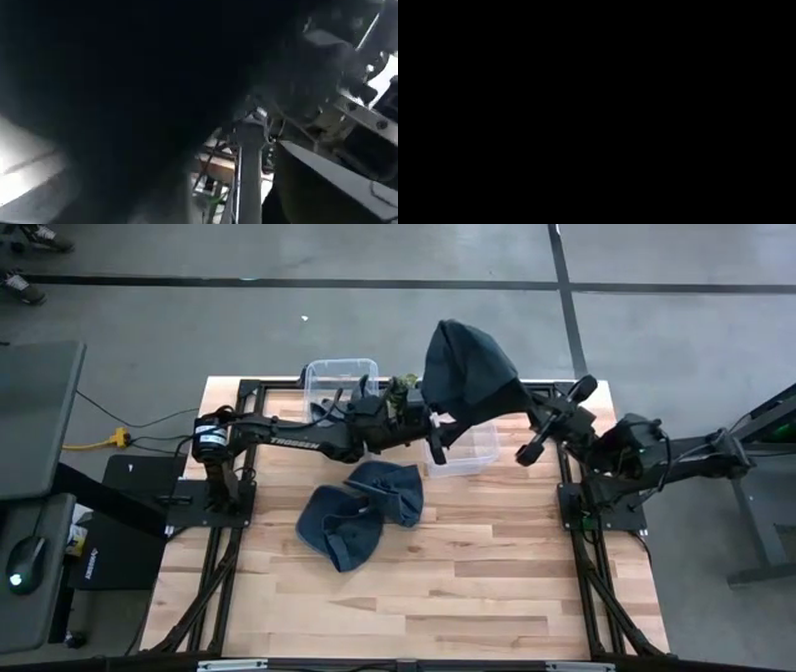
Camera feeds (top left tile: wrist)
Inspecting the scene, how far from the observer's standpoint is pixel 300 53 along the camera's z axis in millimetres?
200

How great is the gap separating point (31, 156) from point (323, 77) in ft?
11.066

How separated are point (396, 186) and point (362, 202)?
0.131 m

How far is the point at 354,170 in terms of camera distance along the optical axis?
0.186 metres

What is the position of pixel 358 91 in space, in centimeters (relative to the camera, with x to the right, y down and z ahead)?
(10.0, -1.3, 20.6)

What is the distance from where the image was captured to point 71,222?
0.060m

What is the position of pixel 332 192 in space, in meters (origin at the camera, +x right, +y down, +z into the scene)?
(0.031, 0.019, 0.077)

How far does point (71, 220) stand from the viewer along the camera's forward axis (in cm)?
6.0

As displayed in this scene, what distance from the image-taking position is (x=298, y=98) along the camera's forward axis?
20.6 centimetres

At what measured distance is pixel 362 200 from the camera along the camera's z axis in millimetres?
69

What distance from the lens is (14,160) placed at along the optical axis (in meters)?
2.866

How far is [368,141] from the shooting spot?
0.624ft

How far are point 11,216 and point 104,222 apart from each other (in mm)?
28

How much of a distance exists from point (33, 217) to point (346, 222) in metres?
0.065

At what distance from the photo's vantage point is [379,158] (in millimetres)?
183

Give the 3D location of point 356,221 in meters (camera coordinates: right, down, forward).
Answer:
(0.033, 0.023, 0.070)
